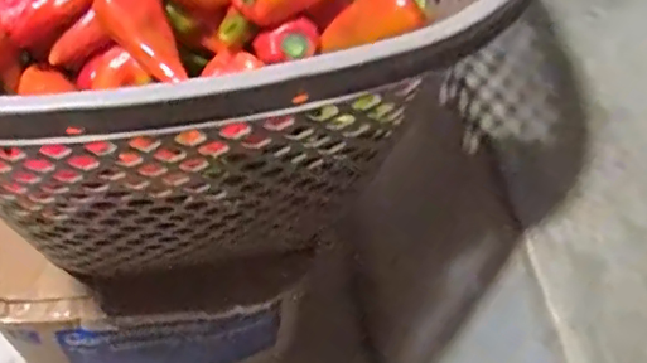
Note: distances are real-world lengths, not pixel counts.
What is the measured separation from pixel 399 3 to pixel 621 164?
285 mm

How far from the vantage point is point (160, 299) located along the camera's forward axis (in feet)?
2.176

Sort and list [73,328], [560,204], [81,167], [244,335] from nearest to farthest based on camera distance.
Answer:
1. [81,167]
2. [560,204]
3. [73,328]
4. [244,335]

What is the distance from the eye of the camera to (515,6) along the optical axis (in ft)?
1.262

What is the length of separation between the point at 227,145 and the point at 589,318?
0.316 meters

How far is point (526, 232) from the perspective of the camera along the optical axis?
595 millimetres

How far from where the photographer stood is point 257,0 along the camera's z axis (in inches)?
17.85

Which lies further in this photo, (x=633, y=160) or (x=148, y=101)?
(x=633, y=160)

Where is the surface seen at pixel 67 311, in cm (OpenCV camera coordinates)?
(-25.4, 12.9, 67.2)

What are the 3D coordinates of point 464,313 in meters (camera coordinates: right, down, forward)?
(0.133, 0.128, 0.702)

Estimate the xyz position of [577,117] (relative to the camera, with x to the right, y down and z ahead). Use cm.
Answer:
(21.3, -5.2, 65.8)

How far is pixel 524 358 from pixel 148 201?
339mm

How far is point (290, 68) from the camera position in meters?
0.357

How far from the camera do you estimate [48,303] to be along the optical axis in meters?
0.667

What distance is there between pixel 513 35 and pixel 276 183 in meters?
0.316

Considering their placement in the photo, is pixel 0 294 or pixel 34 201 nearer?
pixel 34 201

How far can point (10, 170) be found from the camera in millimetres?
412

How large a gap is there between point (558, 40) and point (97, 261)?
0.467m

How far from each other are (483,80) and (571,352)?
0.245m

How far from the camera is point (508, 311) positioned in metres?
0.625

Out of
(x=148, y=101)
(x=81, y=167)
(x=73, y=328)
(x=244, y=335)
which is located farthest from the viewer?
(x=244, y=335)

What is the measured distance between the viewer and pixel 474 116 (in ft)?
2.136

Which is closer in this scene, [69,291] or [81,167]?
[81,167]
